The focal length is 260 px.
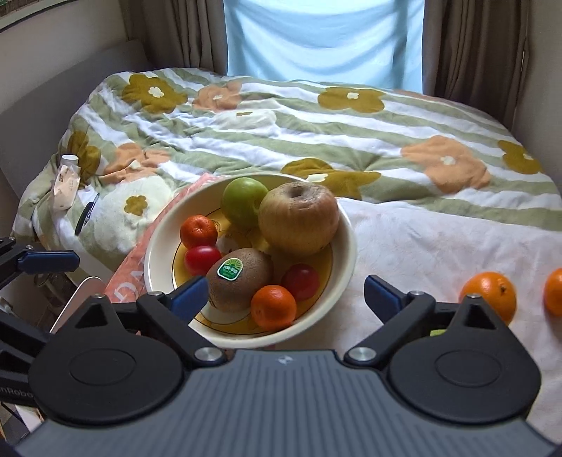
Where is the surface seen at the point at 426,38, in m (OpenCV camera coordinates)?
(0.696, -0.863, 0.916)

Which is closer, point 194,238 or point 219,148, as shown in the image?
point 194,238

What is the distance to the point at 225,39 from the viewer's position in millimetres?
1239

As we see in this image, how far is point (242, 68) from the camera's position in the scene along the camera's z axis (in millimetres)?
1402

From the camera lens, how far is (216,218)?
293 mm

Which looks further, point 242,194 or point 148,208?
point 148,208

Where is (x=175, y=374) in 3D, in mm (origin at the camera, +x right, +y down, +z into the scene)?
(-24, 35, 47)

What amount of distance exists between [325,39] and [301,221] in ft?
4.491

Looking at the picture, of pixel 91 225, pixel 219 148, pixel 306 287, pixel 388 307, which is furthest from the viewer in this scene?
pixel 219 148

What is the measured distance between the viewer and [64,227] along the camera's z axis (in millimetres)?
589

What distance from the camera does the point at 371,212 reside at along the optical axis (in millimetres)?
289

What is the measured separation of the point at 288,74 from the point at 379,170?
101.6 cm

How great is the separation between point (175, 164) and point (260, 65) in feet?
3.156

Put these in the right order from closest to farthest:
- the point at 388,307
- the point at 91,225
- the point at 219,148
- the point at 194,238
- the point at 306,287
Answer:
the point at 388,307
the point at 306,287
the point at 194,238
the point at 91,225
the point at 219,148

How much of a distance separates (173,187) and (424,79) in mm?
1302

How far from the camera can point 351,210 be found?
294mm

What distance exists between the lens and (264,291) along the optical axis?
0.191 metres

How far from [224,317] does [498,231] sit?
33.8 cm

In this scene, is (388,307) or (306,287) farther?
(306,287)

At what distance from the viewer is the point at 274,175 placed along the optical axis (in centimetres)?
29.4

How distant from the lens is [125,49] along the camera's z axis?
105.3cm

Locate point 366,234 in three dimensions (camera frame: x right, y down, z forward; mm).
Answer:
(87, 20, 267)

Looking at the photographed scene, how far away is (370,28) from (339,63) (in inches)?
10.72
